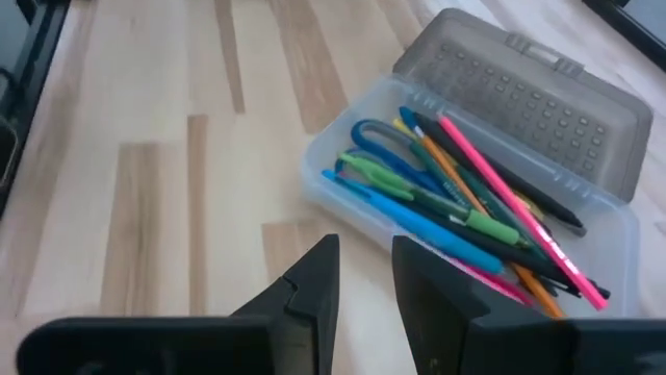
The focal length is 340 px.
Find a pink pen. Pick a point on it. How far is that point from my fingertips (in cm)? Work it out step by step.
Where the fingertips would meet: pixel (366, 248), depth: about 10.9 cm
Pink pen: pixel (588, 291), depth: about 20.0 cm
Ahead = object depth - fingertip depth = 20.0 - 10.9 = 9.1 cm
Right of the fingertips: about 14.2 cm
Down from the fingertips: about 4.2 cm
Total distance = sqrt(ahead^2 + right^2 + down^2) = sqrt(9.1^2 + 14.2^2 + 4.2^2) = 17.4 cm
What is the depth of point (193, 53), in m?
0.302
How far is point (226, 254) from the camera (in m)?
0.204
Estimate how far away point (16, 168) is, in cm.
20.8
